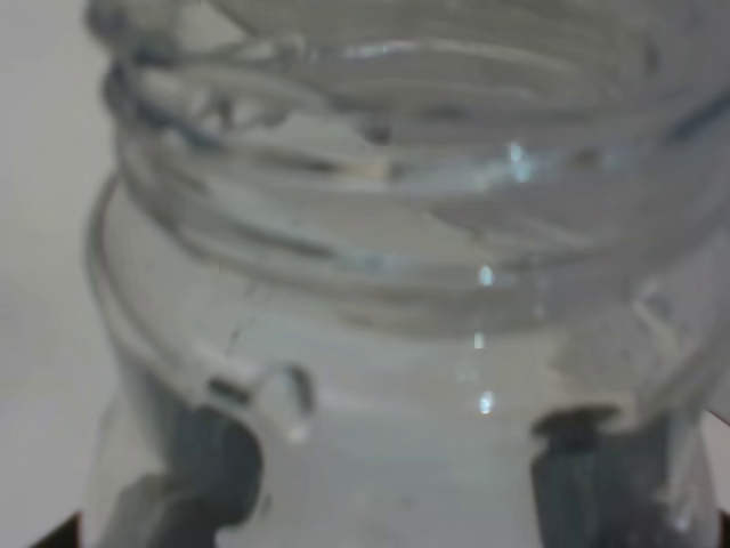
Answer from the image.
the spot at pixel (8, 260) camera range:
33.0 centimetres.
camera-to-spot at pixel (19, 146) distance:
37.7 centimetres.
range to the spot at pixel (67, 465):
28.1 centimetres.
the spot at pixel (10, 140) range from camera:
37.7 centimetres.
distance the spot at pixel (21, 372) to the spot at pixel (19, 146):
14.2 centimetres.
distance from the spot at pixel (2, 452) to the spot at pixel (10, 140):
18.0 centimetres.
